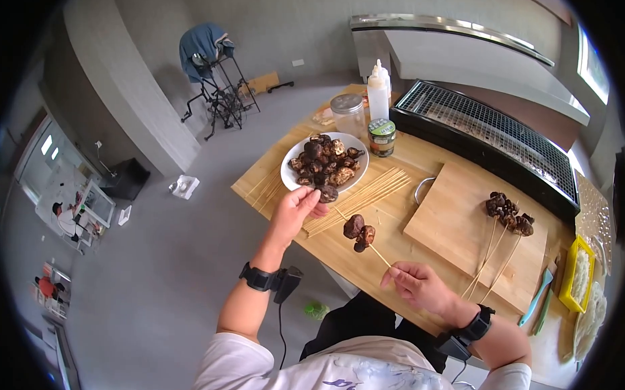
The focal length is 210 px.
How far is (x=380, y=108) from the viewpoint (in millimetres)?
445

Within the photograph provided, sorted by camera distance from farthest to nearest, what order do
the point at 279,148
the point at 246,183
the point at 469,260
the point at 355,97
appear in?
1. the point at 279,148
2. the point at 246,183
3. the point at 355,97
4. the point at 469,260

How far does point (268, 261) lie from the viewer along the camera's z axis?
0.980ft

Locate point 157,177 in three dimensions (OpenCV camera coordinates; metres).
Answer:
(-1.831, -0.212, 1.938)

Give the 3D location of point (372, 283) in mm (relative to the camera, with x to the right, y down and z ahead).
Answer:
(99, 147, 309)

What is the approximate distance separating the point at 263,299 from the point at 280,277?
0.170 ft

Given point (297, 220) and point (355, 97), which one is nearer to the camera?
point (297, 220)

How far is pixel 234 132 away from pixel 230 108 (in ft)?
1.412

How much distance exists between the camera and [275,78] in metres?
2.531

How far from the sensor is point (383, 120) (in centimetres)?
43.4

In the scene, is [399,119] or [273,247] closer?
[273,247]

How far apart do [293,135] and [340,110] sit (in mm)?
184

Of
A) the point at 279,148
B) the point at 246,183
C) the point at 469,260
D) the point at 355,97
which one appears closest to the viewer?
the point at 469,260

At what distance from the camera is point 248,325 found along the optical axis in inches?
11.15

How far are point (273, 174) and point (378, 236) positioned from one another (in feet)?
1.004

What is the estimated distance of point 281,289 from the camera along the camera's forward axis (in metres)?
0.315

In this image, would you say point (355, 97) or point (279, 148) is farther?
point (279, 148)

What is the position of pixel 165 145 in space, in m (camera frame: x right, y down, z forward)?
(-1.518, -0.515, 1.693)

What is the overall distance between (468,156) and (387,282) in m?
0.358

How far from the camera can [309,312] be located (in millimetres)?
764

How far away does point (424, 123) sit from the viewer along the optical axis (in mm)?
425

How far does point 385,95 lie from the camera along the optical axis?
42.2cm

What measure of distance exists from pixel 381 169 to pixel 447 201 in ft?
0.547
